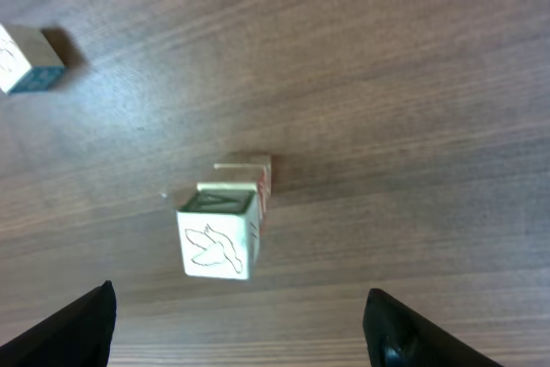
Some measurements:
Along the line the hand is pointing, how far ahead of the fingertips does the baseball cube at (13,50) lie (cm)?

14.1 cm forward.

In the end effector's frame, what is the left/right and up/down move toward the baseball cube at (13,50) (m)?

It's 0.138 m to the left and 0.062 m up in the gripper's frame.

